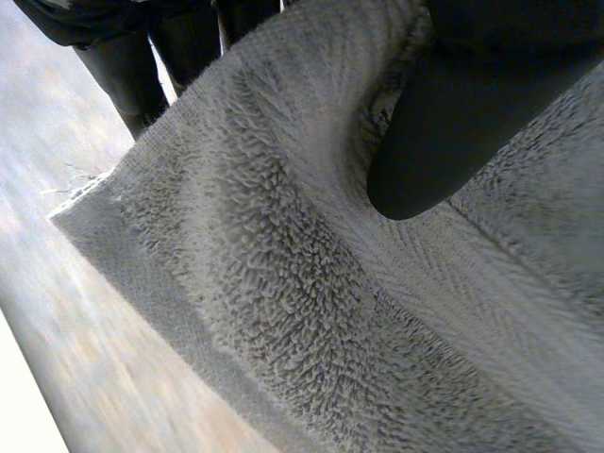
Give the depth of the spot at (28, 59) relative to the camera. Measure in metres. Approximately 0.688 metres.
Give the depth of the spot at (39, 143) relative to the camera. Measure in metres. Approximately 0.646 metres.
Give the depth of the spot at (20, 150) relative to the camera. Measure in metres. Approximately 0.646 metres.
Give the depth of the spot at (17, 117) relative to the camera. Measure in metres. Approximately 0.662 metres.
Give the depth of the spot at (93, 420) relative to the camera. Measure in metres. Approximately 0.539 metres.
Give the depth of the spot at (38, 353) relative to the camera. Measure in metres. Approximately 0.565 metres.
